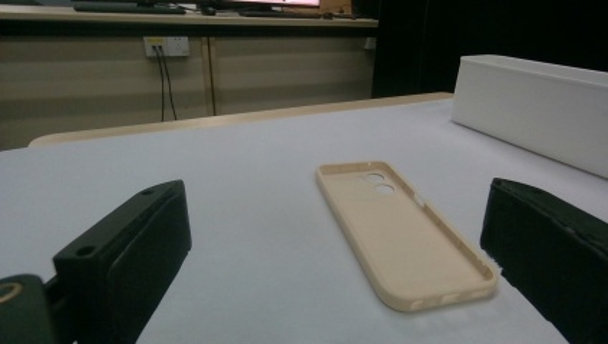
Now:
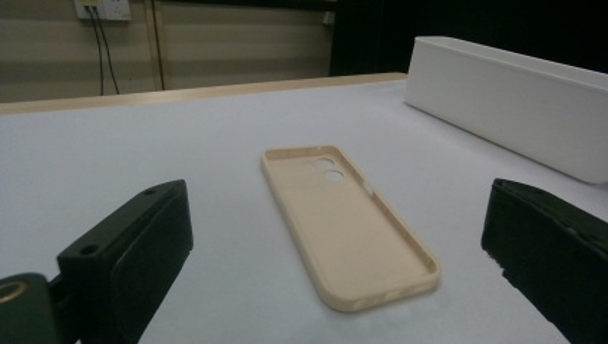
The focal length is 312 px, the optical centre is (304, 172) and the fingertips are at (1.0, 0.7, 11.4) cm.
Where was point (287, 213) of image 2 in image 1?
[343, 222]
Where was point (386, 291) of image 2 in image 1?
[443, 294]
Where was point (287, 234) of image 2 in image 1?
[344, 241]
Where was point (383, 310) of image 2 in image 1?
[441, 312]
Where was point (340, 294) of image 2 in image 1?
[398, 294]
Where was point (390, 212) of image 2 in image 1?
[443, 223]
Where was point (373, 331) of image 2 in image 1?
[432, 331]
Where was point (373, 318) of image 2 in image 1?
[431, 319]
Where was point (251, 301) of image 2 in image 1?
[312, 299]
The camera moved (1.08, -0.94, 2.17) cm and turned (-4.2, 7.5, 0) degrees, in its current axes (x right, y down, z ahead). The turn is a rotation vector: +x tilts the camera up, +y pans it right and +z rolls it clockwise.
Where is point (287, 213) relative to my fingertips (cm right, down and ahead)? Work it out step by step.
In image 1: (343, 222)
Lens distortion: small
With the camera's turn undone = (343, 222) rotated by (4.2, -7.5, 0) degrees = (302, 198)
Shift in x = 302 - 287 = 15 px
Pixels from centre = 302 - 304 = -2 px
Depth = (focal length * move right - pixels from centre * move ahead) / shift = (312 * 1.08 - (-2) * 2.17) / 15 = (336.96 - (-4.34)) / 15 = 341.3 / 15 = 22.8 cm
Right of the camera = (x - centre x) * depth / focal length = (287 - 304) * 22.8 / 312 = -1.2 cm
Down from the camera = (y - centre y) * depth / focal length = (213 - 172) * 22.8 / 312 = 3.0 cm
From the fingertips = (right, down, depth) - fingertips = (-1.2, 3.0, 22.8) - (1.0, 0.7, 11.4) = (-2.2, 2.3, 11.4) cm
Between the fingers? no
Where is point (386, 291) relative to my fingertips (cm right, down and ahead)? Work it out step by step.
In image 1: (443, 294)
Lens distortion: small
With the camera's turn undone = (443, 294) rotated by (4.2, -7.5, 0) degrees = (394, 263)
Shift in y = 263 - 291 = -28 px
Pixels from centre = 263 - 172 = 91 px
Depth = (focal length * move down - pixels from centre * move ahead) / shift = (312 * (-0.94) - 91 * 2.17) / (-28) = (-293.28 - 197.47) / (-28) = -490.75 / (-28) = 17.5 cm
Right of the camera = (x - centre x) * depth / focal length = (386 - 304) * 17.5 / 312 = 4.6 cm
Down from the camera = (y - centre y) * depth / focal length = (291 - 172) * 17.5 / 312 = 6.7 cm
From the fingertips = (right, down, depth) - fingertips = (4.6, 6.7, 17.5) - (1.0, 0.7, 11.4) = (3.6, 6.0, 6.1) cm
Between the fingers? no
